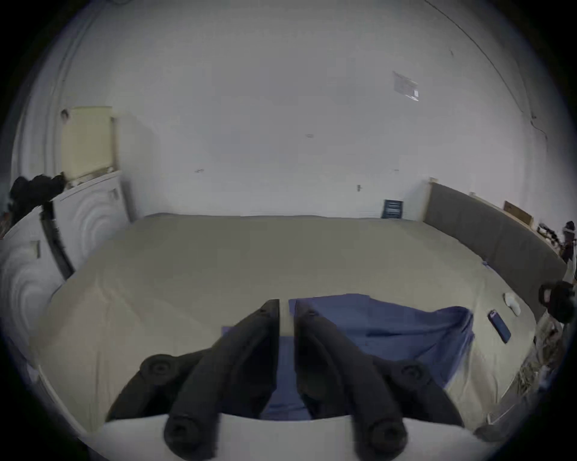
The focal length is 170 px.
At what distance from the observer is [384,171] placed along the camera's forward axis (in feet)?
3.132

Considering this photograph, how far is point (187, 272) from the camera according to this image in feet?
1.513

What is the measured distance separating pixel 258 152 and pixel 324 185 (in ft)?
1.396

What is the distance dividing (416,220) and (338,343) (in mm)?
1423

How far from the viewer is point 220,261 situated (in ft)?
1.759

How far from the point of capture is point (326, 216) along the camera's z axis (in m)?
1.057

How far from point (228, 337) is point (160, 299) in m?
0.443

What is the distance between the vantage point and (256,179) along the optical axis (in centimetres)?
93.4

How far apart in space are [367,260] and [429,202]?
892 mm

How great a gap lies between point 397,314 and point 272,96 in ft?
3.572

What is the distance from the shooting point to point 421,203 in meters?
1.057

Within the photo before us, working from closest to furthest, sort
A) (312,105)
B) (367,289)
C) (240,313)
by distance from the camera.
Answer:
(240,313)
(367,289)
(312,105)

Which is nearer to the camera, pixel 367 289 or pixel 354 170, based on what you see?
pixel 367 289

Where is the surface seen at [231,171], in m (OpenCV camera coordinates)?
(-0.330, -0.343, 0.902)

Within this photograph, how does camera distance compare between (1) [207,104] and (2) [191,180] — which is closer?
(1) [207,104]

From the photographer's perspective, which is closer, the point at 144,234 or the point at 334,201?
the point at 144,234

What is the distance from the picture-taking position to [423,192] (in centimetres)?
102.4

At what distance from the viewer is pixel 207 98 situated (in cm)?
69.9

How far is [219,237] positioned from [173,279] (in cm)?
30.0

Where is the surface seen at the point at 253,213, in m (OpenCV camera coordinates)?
(-0.215, -0.107, 1.017)

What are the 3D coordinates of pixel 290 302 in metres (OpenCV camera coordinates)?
(0.004, 0.176, 0.399)

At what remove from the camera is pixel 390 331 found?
11.91 inches

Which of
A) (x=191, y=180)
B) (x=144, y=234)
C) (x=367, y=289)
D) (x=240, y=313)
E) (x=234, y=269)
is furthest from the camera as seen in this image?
(x=191, y=180)
